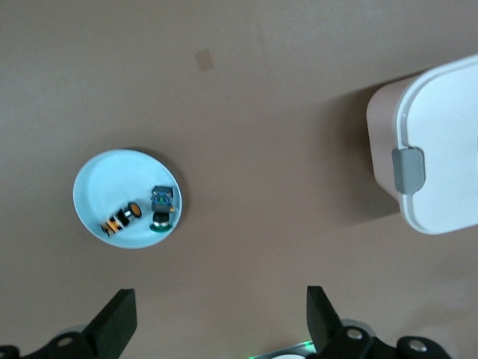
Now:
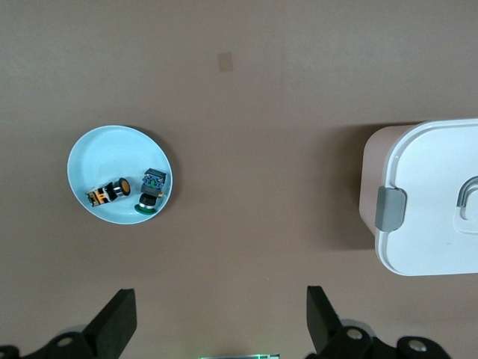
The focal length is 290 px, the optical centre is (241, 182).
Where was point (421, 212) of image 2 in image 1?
[442, 166]
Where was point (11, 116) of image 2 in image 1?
[7, 167]
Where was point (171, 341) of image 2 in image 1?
[217, 348]
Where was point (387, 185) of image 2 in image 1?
[400, 147]
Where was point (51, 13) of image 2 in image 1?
[18, 54]
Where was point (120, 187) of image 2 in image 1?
[131, 211]
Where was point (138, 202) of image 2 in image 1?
[152, 221]
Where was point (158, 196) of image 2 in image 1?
[170, 211]
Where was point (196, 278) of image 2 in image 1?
[227, 282]
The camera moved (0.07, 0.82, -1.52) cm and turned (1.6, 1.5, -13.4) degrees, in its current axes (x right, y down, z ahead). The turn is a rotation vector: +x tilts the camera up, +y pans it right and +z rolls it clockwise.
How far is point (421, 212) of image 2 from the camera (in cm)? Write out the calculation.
Same point in image 1: (442, 166)
Lens distortion: small
With the camera's turn undone = (442, 166) rotated by (-1.6, -1.5, 13.4) degrees = (429, 220)
Disparity in x = 429 − 421 = 8 px, too small to triangulate
Depth by eye ≈ 40.0 cm
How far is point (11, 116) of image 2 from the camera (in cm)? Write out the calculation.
Same point in image 1: (7, 167)
Lens distortion: small
With the camera's turn undone = (7, 167) rotated by (-1.6, -1.5, 13.4) degrees = (4, 119)
Disparity in x = 4 − 11 = -7 px, too small to triangulate
Depth by eye ≈ 49.4 cm
